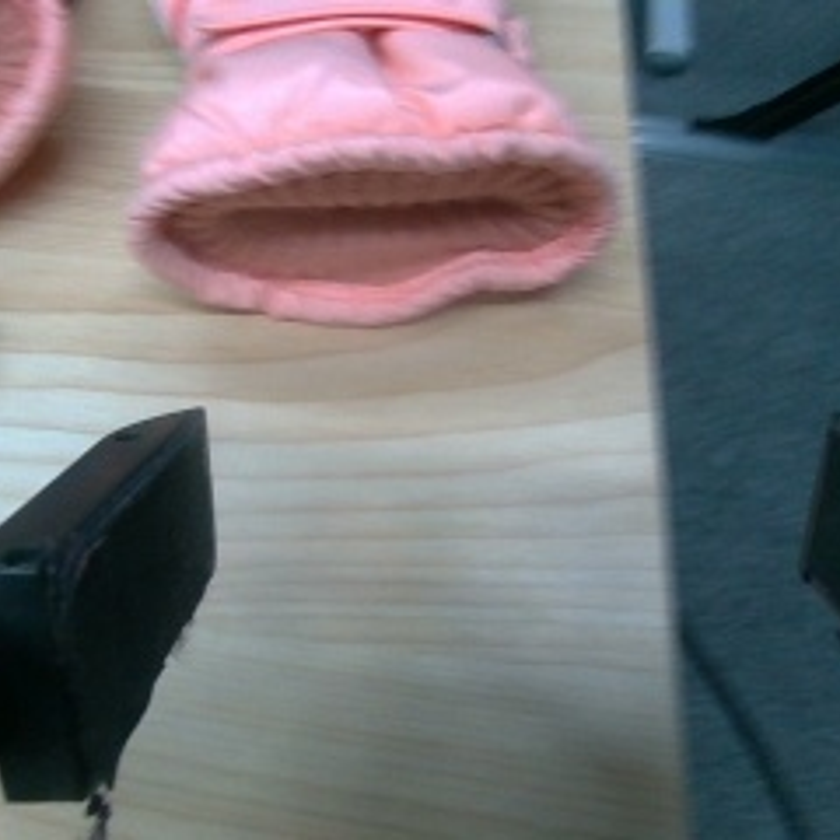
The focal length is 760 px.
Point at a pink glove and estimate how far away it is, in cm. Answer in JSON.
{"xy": [379, 183], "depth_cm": 14.4}
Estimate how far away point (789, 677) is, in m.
0.751
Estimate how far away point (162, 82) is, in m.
0.225
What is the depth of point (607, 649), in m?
0.139
